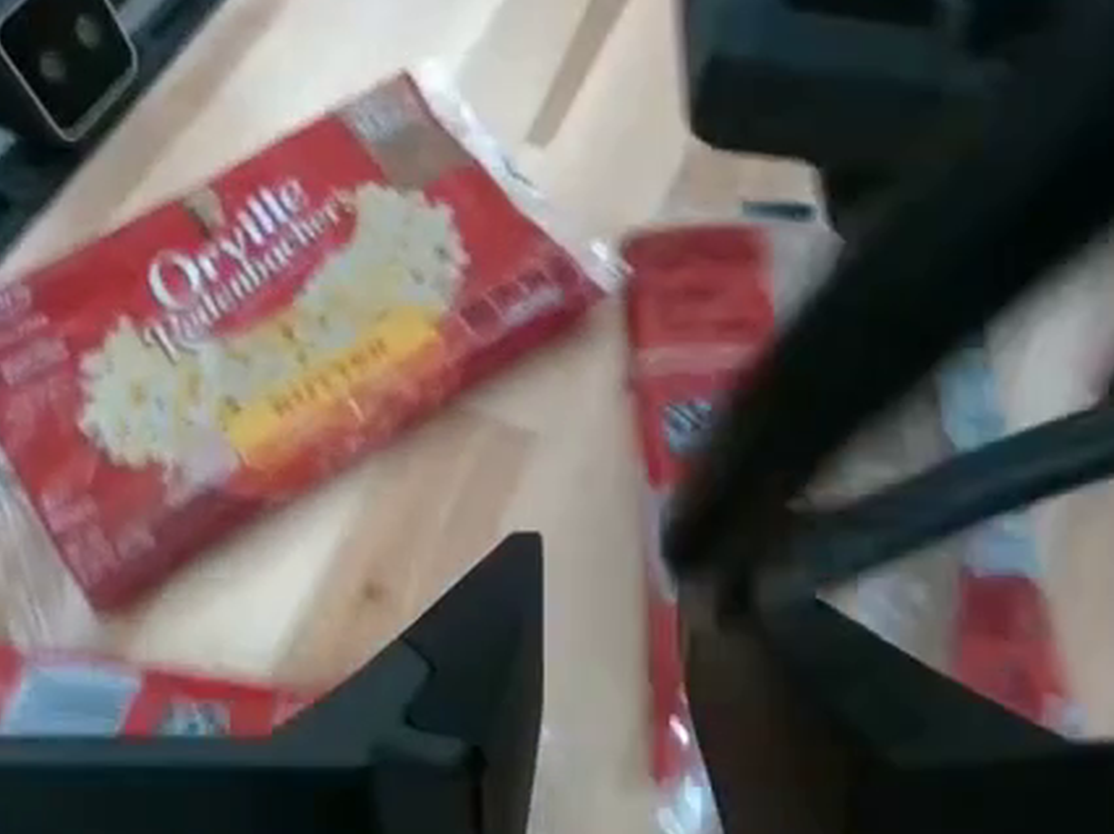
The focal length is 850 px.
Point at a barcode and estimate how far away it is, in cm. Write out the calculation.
Location: (71, 699)
Opposite edges: (12, 698), (132, 701)
Size in pixels = √((132 - 12)² + (701 - 698)²) = 120 px
Physical size ≈ 2.6 cm
Depth = focal length × physical size / size in pixels = 850 × 2.6 / 120 = 18.4 cm
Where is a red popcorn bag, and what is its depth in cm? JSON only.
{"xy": [184, 369], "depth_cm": 23.0}
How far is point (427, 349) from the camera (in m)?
0.234
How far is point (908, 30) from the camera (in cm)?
10.6
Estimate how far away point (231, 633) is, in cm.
20.6
